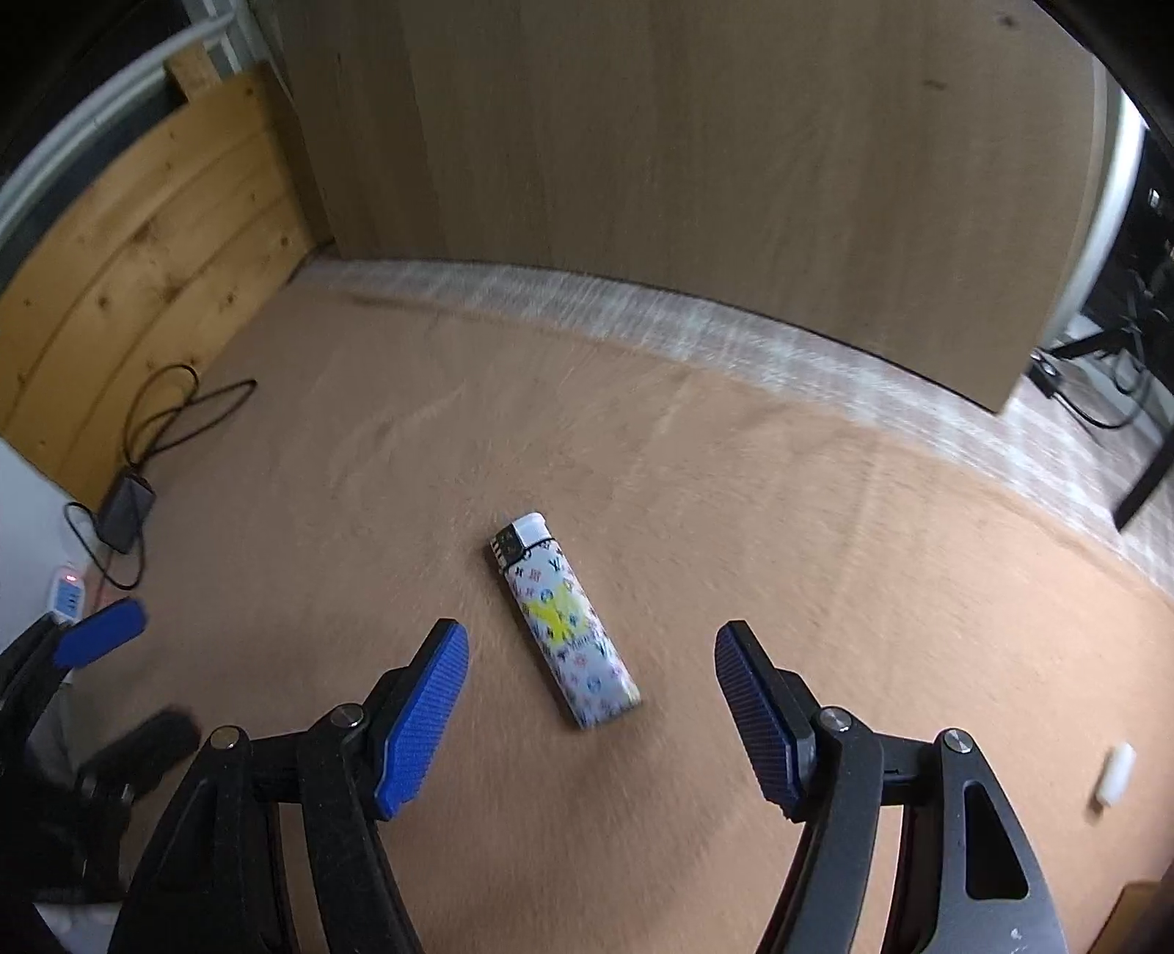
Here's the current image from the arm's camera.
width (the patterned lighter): 2.3 centimetres.
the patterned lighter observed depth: 14.5 centimetres.
